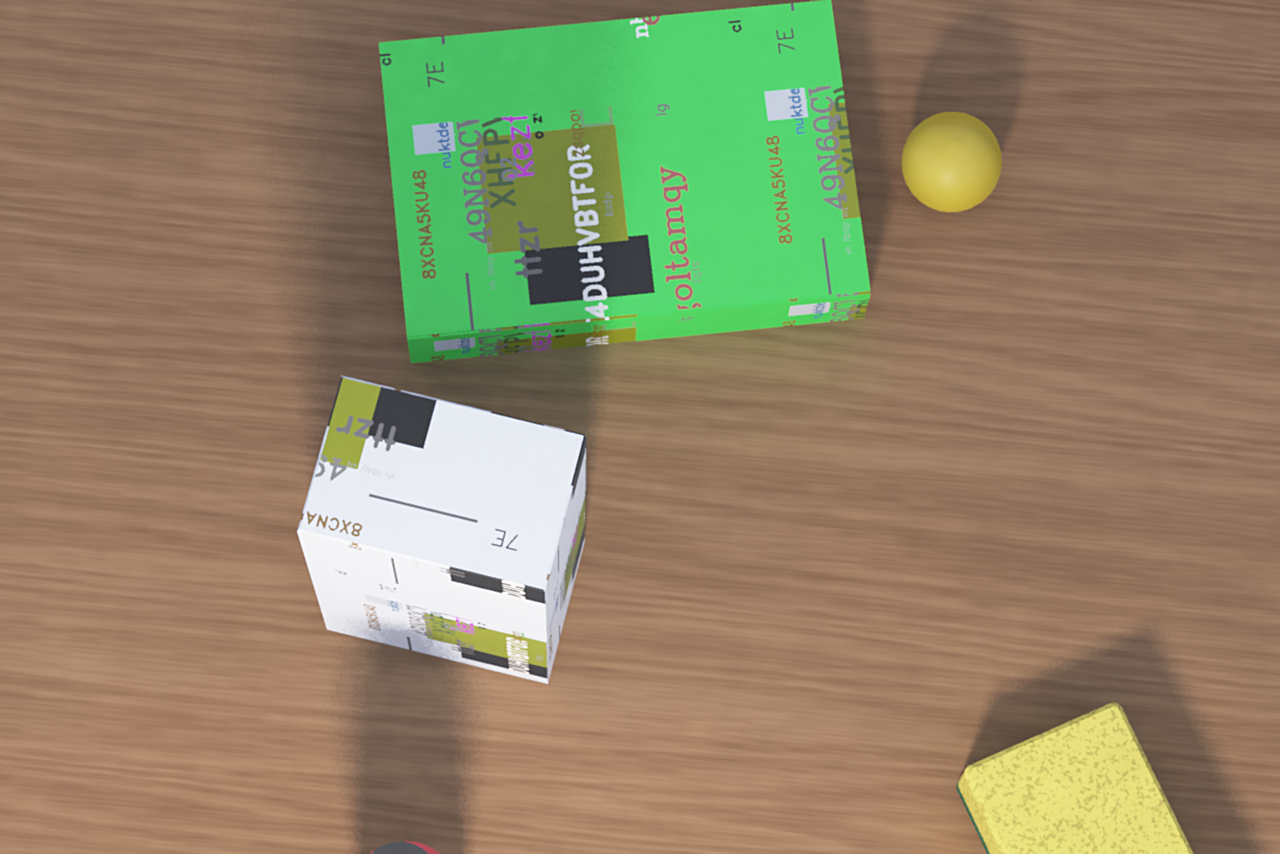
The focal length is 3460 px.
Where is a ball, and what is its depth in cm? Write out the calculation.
Pixel: (951, 162)
Opposite edges: (916, 127), (986, 197)
Apparent size = √((986 − 916)² + (197 − 127)²) = 99 px
Physical size ≈ 4.2 cm
Depth = focal length × physical size / apparent size = 3460 × 4.2 / 99 = 146.8 cm
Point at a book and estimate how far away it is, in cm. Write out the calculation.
Pixel: (622, 181)
Opposite edges: (394, 203), (851, 159)
Apparent size = √((851 − 394)² + (203 − 159)²) = 459 px
Physical size ≈ 19.4 cm
Depth = focal length × physical size / apparent size = 3460 × 19.4 / 459 = 146.2 cm
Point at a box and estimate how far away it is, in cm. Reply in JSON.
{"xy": [445, 528], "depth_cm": 128.7}
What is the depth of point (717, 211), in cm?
146.2
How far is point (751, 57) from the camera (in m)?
1.482
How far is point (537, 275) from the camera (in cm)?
145.3
